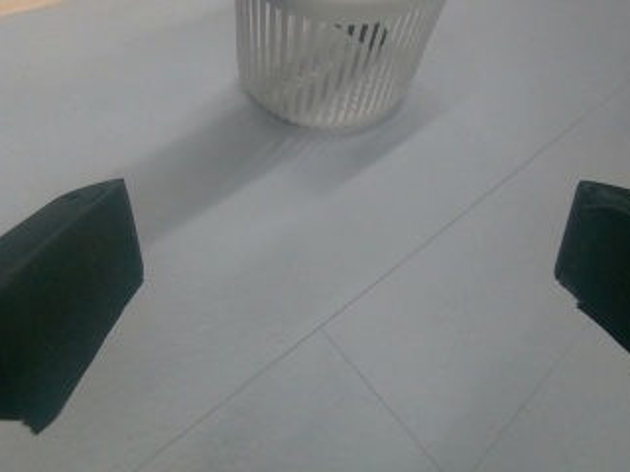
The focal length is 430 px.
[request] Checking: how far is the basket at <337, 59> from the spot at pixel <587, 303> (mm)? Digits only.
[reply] 184
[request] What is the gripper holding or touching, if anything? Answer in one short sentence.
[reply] The gripper isn't holding or touching anything.
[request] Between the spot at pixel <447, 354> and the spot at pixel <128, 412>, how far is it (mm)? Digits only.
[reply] 150
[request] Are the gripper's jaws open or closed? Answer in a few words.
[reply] Wide open
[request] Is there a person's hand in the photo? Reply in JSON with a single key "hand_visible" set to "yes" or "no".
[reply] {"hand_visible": "no"}
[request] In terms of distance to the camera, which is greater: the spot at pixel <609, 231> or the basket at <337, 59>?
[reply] basket at <337, 59>
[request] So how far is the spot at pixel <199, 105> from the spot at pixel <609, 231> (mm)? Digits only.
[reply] 253
